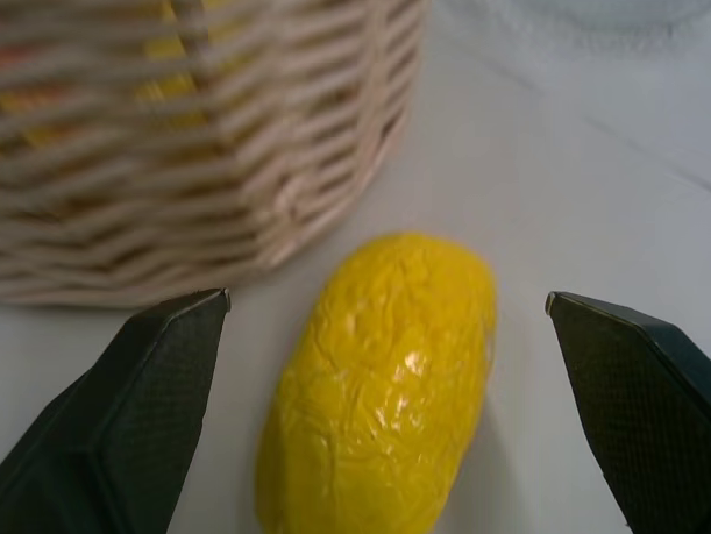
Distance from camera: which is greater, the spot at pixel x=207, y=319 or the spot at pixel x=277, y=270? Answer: the spot at pixel x=277, y=270
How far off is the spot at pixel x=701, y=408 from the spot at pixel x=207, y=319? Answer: 3.1in
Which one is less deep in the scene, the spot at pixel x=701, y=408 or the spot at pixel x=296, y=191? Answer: the spot at pixel x=701, y=408
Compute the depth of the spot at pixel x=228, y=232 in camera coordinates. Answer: 4.1in
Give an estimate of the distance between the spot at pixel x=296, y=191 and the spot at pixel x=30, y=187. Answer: 2.1in
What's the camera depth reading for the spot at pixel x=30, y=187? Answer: 3.1in
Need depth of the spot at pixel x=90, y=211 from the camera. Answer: 3.4in
